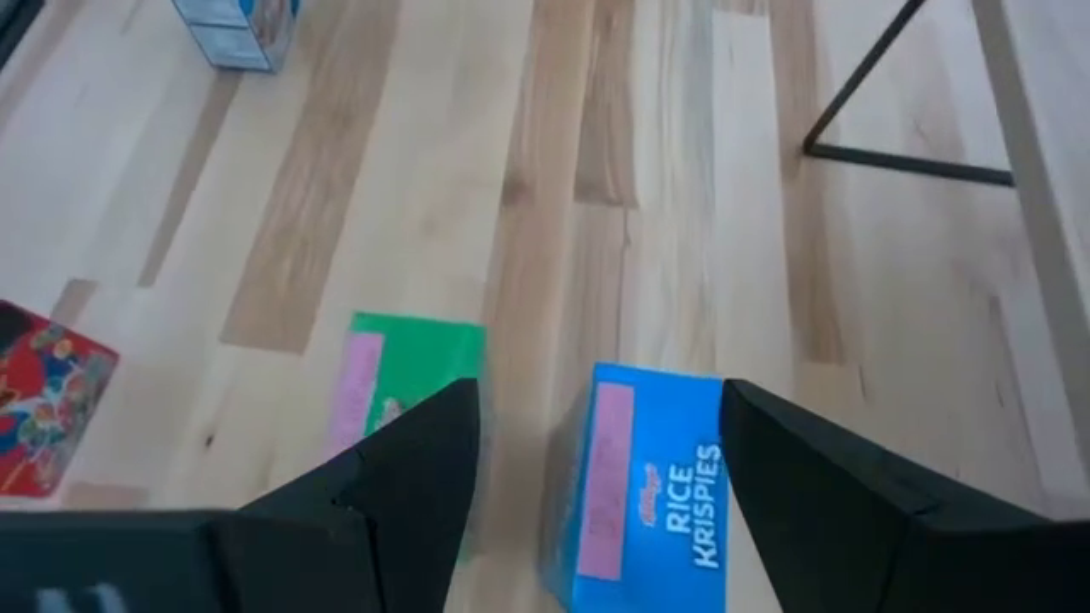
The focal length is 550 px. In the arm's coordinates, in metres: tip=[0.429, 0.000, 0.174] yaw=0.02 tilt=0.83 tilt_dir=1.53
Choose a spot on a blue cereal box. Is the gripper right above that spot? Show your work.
Blue cereal box: at (634, 530)
Going straight down, the gripper lands at: (570, 465)
Error right in the image: about 0.017 m
Error up in the image: about -0.018 m
Image right, in the arm's axes = (cos(yaw), sin(yaw)) = (cos(0.02), sin(0.02)) = (1.000, 0.020)
Image up, in the arm's axes = (-sin(yaw), cos(yaw)) = (-0.020, 1.000)
Move = error right * image right + error up * image up = 0.017 * (1.000, 0.020) + (-0.018) * (-0.020, 1.000) = (0.017, -0.018) m
New position = tip + move = (0.429, 0.000) + (0.017, -0.018) = (0.446, -0.018) m
Distance to move = sqrt(0.017^2 + (-0.018)^2) = 0.025 m
Lined up (within 0.02 m)? 0.025 >= 0.02, so no
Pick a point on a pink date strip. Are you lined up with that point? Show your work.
Pink date strip: at (615, 397)
Going straight down, the gripper lands at: (570, 465)
Error right in the image: about 0.013 m
Error up in the image: about 0.019 m
Image right, in the arm's axes = (cos(yaw), sin(yaw)) = (cos(0.02), sin(0.02)) = (1.000, 0.020)
Image up, in the arm's axes = (-sin(yaw), cos(yaw)) = (-0.020, 1.000)
Move = error right * image right + error up * image up = 0.013 * (1.000, 0.020) + 0.019 * (-0.020, 1.000) = (0.013, 0.019) m
New position = tip + move = (0.429, 0.000) + (0.013, 0.019) = (0.442, 0.019) m
Distance to move = sqrt(0.013^2 + 0.019^2) = 0.023 m
Lined up (within 0.02 m)? 0.023 >= 0.02, so no
